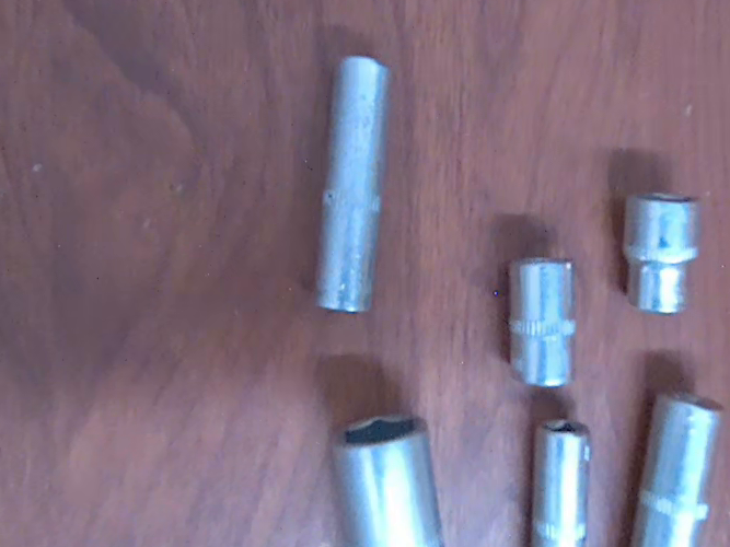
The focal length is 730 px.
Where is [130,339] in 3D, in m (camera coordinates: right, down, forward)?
(-0.047, 0.013, 0.157)

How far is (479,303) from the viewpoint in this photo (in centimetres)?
16.3

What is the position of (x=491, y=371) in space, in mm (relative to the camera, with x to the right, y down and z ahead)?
(29, 21, 164)

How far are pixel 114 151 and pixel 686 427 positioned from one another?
133 millimetres

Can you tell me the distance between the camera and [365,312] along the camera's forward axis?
161mm

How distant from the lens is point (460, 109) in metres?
0.158

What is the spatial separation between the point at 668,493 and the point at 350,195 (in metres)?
0.093

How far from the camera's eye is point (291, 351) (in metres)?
0.160

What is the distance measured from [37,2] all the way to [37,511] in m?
0.095

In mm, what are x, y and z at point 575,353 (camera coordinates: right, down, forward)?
(49, 17, 165)

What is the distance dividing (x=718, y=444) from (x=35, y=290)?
15.5cm

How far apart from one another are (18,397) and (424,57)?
4.16 inches

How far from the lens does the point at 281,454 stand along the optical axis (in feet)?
0.531

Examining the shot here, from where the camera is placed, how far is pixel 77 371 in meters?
0.157

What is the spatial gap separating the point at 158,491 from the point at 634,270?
0.111 metres

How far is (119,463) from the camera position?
159 millimetres

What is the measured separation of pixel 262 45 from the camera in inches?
6.06

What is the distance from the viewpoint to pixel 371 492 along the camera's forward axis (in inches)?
5.73
